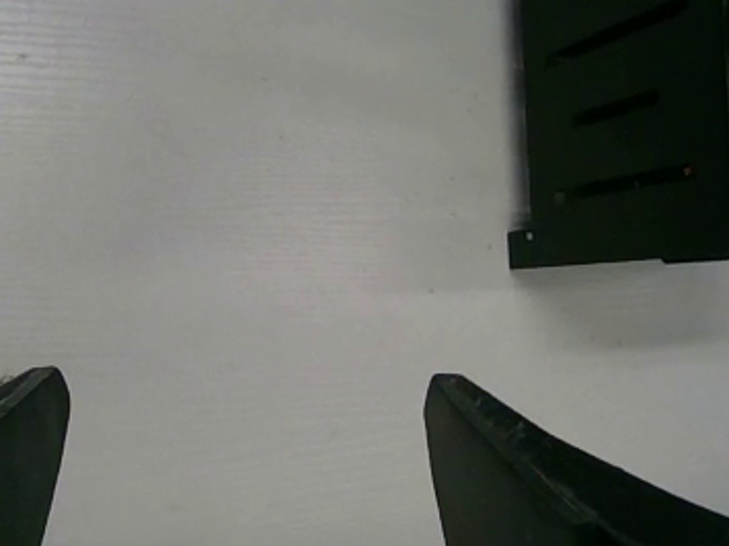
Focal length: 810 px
Ranking point x=278, y=210 and point x=635, y=337 by depth, the farther comes out as point x=635, y=337.
The estimated distance from point x=479, y=58 to point x=204, y=296 is 7in.
The estimated distance from point x=278, y=210 to point x=247, y=454 is 4in.
Judging by eye, point x=247, y=454 is 13in from the camera.
The distance from the camera to point x=481, y=249 exceeds that to point x=711, y=68 by 4in.
From where the picture was taken, point x=204, y=296 is about 13in away.
Point x=635, y=337 lies at a distance from point x=711, y=68 of about 7in.
Point x=479, y=58 is at a depth of 16in.
